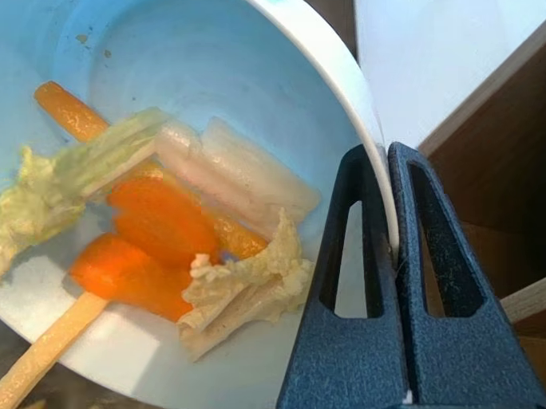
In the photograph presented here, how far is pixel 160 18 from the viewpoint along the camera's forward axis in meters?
0.145

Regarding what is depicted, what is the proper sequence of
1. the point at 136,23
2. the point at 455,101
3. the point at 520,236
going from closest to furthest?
1. the point at 136,23
2. the point at 455,101
3. the point at 520,236

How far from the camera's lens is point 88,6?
13.8 centimetres

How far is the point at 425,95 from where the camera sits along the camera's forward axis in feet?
1.810

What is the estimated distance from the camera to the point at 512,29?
15.92 inches

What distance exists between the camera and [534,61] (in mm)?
371

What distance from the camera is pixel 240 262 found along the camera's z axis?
0.510 feet

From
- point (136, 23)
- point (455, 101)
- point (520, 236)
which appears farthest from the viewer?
point (520, 236)

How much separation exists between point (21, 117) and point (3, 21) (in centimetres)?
3.0

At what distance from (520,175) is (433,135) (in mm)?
98

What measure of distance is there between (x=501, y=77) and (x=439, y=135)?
0.317ft

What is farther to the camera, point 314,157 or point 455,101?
point 455,101

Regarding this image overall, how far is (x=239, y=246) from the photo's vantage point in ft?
0.514

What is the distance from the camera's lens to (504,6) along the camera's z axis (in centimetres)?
42.5

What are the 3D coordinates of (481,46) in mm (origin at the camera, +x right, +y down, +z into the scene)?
(195, -148, 452)

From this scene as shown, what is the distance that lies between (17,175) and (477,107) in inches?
15.00

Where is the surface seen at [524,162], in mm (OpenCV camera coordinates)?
(248, -41, 475)

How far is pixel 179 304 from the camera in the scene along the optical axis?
0.165 metres

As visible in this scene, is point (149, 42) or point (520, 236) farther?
point (520, 236)

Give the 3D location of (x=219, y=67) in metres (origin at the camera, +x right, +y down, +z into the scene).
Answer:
(-0.015, -0.040, 0.151)

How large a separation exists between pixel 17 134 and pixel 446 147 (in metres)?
0.407

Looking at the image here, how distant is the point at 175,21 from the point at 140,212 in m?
0.056
